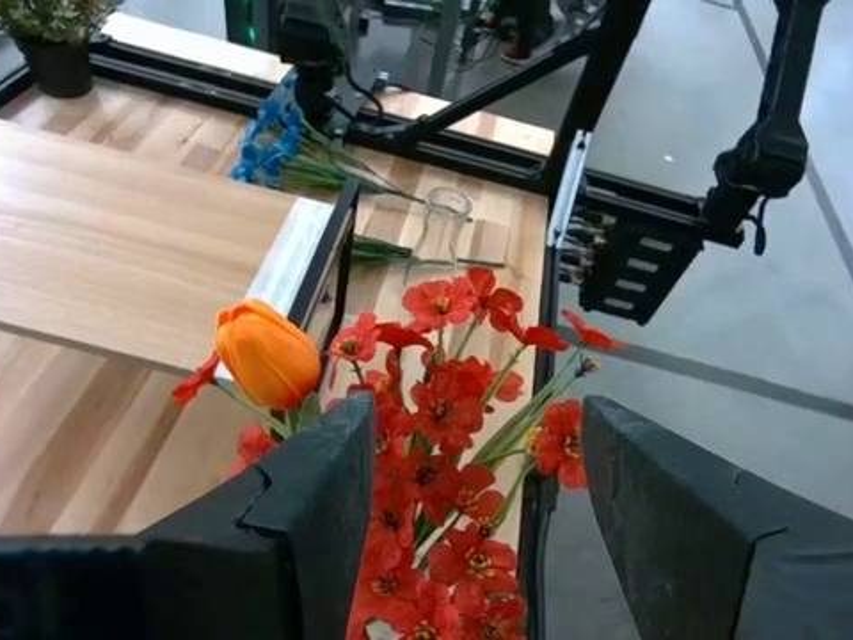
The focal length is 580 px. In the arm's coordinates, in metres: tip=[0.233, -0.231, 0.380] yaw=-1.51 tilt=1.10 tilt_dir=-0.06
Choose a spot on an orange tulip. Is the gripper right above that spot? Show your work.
Orange tulip: pixel (265, 352)
Where the gripper would land: (375, 621)
Error right in the image ≈ -0.054 m
Error up in the image ≈ 0.072 m
Image right, in the arm's axes = (cos(yaw), sin(yaw)) = (cos(-1.51), sin(-1.51)) = (0.061, -0.998)
Image up, in the arm's axes = (-sin(yaw), cos(yaw)) = (0.998, 0.061)
Move = error right × image right + error up × image up = -0.054 × (0.061, -0.998) + 0.072 × (0.998, 0.061) = (0.069, 0.058) m
New position = tip + move = (0.233, -0.231) + (0.069, 0.058) = (0.302, -0.173) m
Distance to move = √(0.069² + 0.058²) = 0.090 m
Lined up (within 0.02 m)? 0.090 ≥ 0.02, so no
